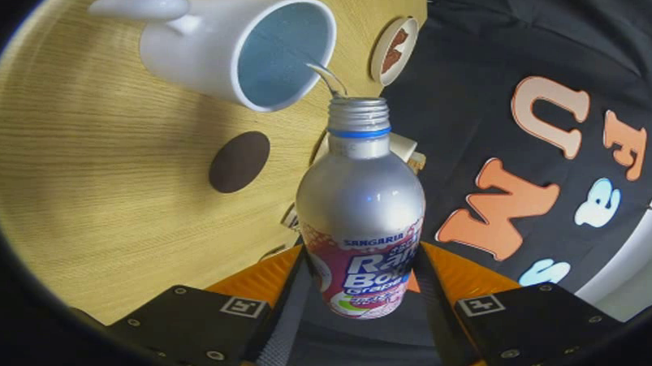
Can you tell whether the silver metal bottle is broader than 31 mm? Yep
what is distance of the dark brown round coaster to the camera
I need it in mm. ~307 mm
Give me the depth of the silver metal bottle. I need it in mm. ~106 mm
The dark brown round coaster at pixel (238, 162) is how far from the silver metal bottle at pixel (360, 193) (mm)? ~252 mm
